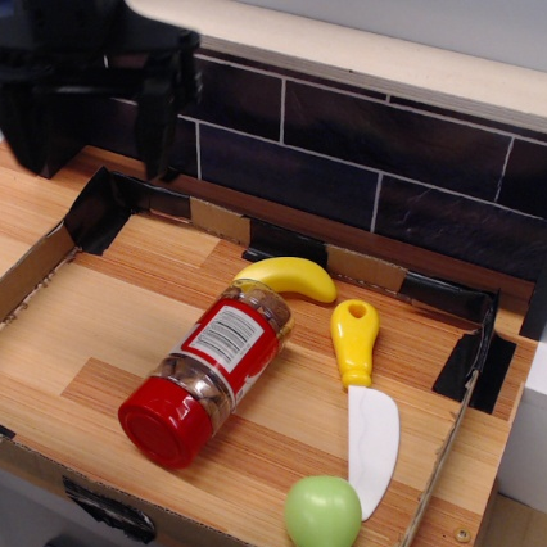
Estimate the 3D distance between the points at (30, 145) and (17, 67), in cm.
3.4
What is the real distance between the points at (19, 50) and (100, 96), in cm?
3.8
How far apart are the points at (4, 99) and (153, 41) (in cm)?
6.9
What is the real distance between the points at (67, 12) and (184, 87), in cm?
5.6
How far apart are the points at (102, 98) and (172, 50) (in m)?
0.04
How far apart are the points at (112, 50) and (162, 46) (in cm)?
2.0
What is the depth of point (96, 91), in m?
0.33
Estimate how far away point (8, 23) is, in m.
0.33
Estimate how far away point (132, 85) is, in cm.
32.8
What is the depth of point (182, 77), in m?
0.33
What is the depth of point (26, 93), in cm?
33.8
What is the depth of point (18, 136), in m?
0.34
